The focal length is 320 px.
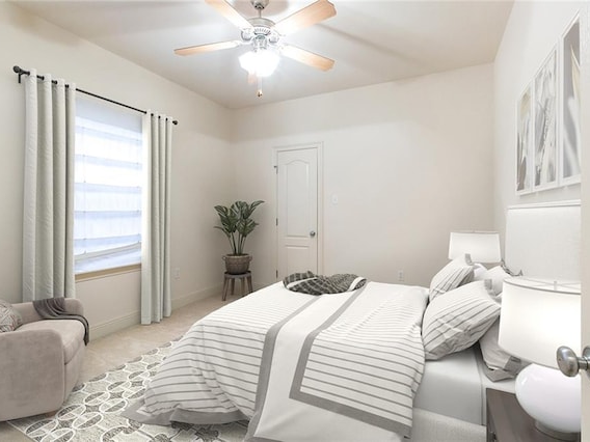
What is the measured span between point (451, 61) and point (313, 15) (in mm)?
2104

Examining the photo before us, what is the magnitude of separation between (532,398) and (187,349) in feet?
5.29

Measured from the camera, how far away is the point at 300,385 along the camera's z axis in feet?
5.04

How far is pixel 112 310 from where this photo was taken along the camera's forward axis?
11.0 ft

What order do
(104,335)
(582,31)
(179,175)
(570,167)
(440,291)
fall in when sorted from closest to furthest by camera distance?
(582,31), (570,167), (440,291), (104,335), (179,175)

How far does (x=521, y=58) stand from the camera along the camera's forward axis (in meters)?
2.20

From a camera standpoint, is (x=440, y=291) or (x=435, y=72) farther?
(x=435, y=72)

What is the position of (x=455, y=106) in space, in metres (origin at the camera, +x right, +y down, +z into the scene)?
(1.84, -1.31, 3.64)

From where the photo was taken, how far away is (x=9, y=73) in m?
2.57

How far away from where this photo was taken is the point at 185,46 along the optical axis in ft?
10.3

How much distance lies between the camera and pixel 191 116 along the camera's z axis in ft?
14.1

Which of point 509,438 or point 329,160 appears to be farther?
point 329,160

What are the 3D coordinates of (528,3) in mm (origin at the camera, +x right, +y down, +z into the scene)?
(1501, -1399, 2028)

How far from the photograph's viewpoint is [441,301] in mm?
1741

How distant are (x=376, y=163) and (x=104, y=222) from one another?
315cm

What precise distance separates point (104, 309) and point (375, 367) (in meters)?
2.91

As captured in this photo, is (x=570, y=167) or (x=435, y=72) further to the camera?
(x=435, y=72)

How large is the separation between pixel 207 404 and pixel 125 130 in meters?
2.93

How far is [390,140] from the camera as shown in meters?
4.00

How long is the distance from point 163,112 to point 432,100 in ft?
10.5

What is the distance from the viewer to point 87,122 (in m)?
3.14

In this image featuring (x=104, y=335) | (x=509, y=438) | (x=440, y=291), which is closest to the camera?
(x=509, y=438)

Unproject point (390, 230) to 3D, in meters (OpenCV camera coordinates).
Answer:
(1.20, 0.12, 4.02)
